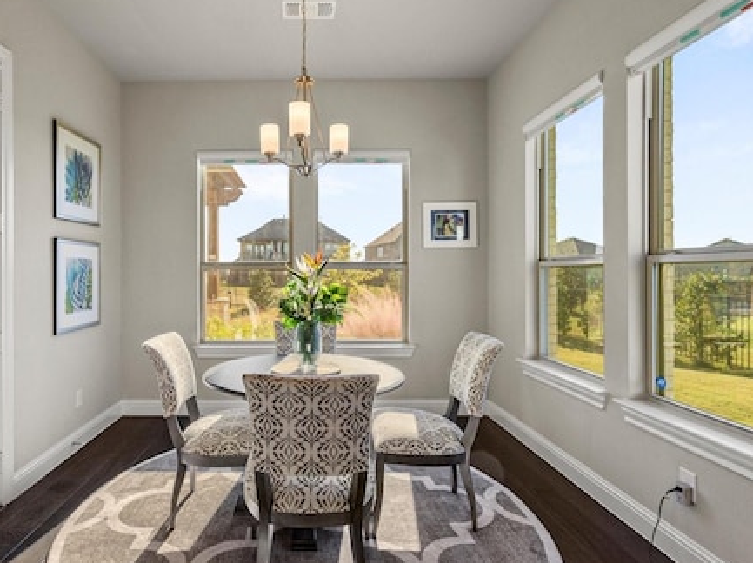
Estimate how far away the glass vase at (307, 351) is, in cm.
270.2
